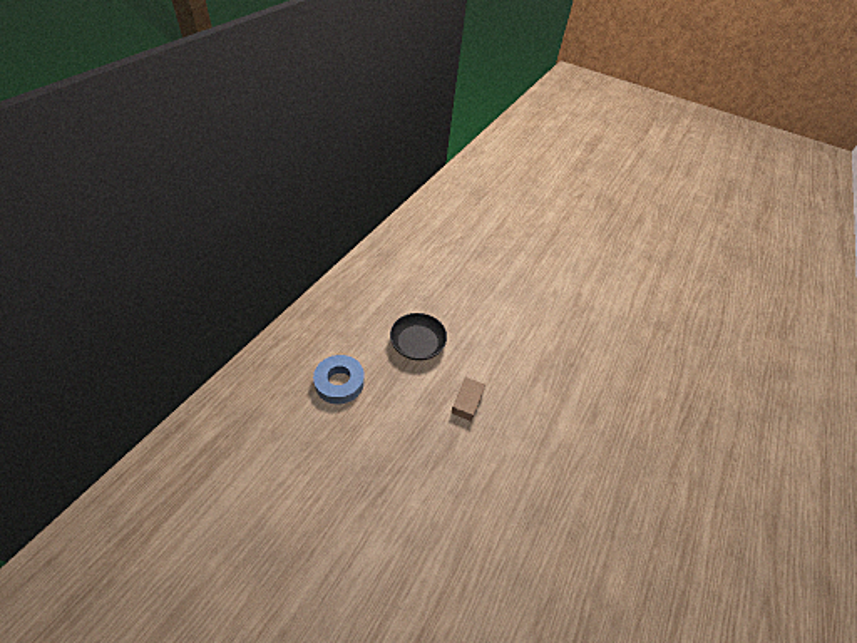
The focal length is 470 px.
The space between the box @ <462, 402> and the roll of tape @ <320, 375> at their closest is 12.8 cm.
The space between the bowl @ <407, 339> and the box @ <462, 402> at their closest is 5.3 cm.
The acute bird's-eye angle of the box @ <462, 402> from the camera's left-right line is 68°.
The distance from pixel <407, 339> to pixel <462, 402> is 13.9 cm.
